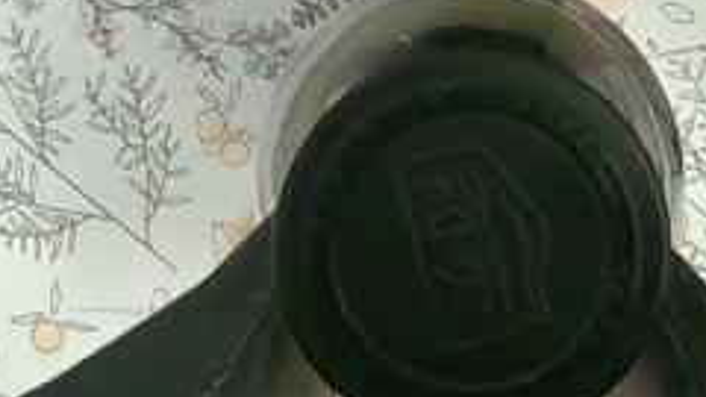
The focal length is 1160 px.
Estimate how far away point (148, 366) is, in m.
0.089
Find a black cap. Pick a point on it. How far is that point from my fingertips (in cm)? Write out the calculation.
Where the fingertips would meet: pixel (472, 226), depth ≈ 14.9 cm
Black cap: pixel (469, 207), depth ≈ 9.5 cm
Forward = object depth − fingertip depth = 9.5 − 14.9 = -5.4 cm
Right of the fingertips ≈ 0.0 cm
Down from the fingertips ≈ -0.8 cm
Distance = √(forward² + right² + down²) = √((-5.4)² + 0.0² + (-0.8)²) = 5.5 cm
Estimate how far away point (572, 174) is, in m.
0.095
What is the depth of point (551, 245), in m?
0.095
